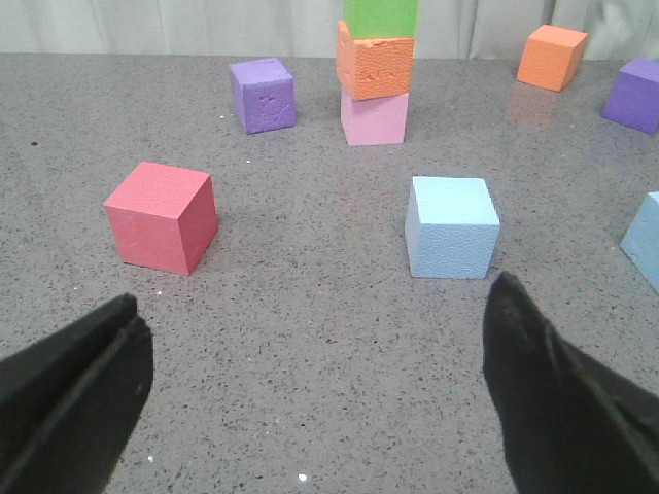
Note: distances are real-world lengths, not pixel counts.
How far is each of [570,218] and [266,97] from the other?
33.3 centimetres

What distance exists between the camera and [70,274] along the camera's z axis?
407 mm

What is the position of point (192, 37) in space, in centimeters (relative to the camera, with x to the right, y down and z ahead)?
(-19.9, -26.9, 73.1)

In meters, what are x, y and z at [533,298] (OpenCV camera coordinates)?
(0.159, 0.058, 0.396)

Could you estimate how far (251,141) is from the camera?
1.853ft

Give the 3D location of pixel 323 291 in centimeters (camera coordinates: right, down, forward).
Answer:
(-0.5, 5.3, 39.7)

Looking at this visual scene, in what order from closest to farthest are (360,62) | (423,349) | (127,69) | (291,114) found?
(423,349), (360,62), (291,114), (127,69)

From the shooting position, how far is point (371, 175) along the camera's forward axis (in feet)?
1.701

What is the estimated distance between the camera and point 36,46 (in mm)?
737

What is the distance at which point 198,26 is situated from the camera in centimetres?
72.1

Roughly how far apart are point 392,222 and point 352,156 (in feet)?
0.372

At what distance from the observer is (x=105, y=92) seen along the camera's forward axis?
0.650 metres

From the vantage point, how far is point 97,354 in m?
0.083

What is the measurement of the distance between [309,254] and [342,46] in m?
0.230

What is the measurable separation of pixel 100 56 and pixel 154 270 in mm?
467

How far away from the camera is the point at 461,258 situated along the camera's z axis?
0.396 meters

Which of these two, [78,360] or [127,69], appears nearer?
[78,360]

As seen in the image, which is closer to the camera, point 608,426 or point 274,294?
point 608,426

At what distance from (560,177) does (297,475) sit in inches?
15.52

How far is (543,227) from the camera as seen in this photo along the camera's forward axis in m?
0.460

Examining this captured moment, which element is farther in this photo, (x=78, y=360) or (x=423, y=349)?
(x=423, y=349)

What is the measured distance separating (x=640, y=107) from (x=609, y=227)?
8.41 inches

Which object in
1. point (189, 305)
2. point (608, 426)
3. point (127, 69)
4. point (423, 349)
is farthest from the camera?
point (127, 69)
